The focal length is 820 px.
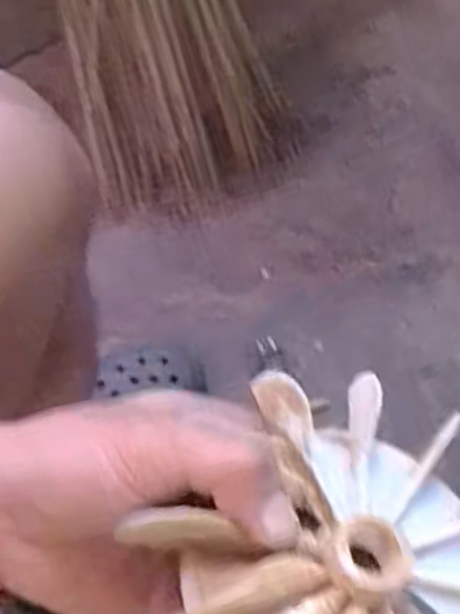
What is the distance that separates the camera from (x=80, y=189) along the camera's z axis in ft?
1.299

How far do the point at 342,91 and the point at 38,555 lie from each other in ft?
2.508

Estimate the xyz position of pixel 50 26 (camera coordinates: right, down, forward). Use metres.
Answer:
(-0.175, -0.275, 0.841)

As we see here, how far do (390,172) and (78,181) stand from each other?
55.5cm

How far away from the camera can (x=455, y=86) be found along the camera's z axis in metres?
0.949

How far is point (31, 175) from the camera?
0.383 meters

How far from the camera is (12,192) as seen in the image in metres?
0.383

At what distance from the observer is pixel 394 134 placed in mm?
924

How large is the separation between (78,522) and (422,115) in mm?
791

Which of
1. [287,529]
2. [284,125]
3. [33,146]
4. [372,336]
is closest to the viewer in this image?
[287,529]

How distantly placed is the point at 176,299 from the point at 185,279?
0.023 m

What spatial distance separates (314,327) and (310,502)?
21.82 inches

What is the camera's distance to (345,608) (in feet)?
0.811

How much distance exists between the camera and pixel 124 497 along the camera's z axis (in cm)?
25.2

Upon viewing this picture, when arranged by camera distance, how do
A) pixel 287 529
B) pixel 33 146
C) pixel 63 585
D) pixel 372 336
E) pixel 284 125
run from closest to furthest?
pixel 287 529, pixel 63 585, pixel 33 146, pixel 372 336, pixel 284 125

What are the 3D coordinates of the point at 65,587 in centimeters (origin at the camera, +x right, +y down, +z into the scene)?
(-5.6, 9.6, 28.2)

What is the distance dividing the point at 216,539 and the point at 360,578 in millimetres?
46

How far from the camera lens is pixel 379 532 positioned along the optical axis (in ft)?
0.856

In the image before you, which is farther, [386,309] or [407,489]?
[386,309]

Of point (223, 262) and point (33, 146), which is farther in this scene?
point (223, 262)

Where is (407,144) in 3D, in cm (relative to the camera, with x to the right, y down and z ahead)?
(19.9, -18.3, 91.6)

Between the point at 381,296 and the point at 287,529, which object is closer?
the point at 287,529

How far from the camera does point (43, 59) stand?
0.875 metres
